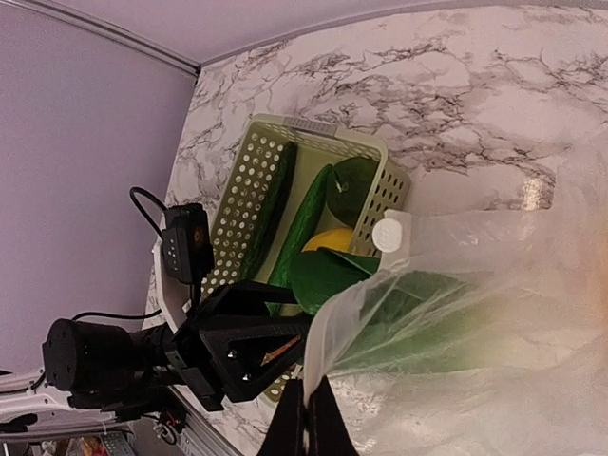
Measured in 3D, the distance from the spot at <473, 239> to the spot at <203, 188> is 19.1 inches.
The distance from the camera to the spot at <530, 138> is 10.1 inches.
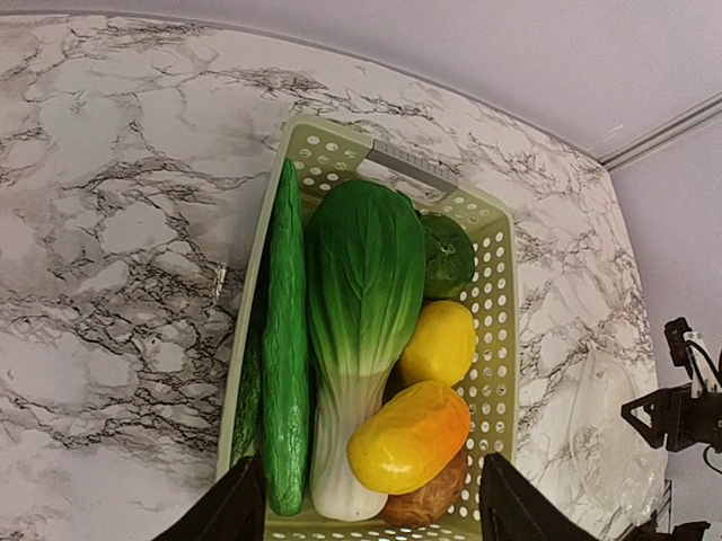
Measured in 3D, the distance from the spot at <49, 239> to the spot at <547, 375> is 20.3 inches.
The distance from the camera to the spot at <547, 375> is 16.4 inches.
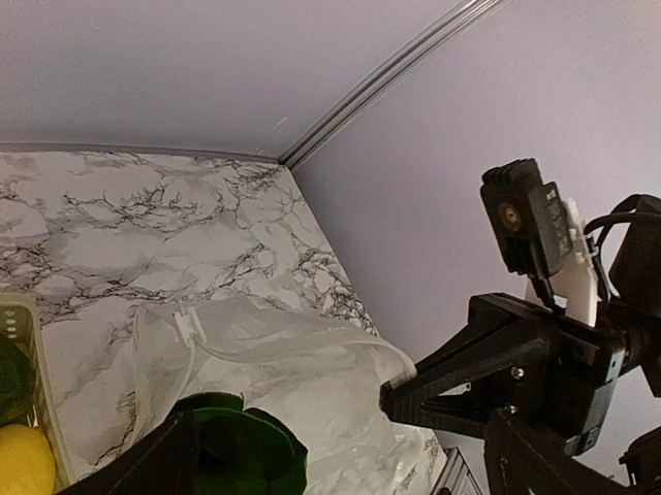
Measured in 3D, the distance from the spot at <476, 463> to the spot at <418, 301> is 15.5 inches.
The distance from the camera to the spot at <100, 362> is 10.8 inches.
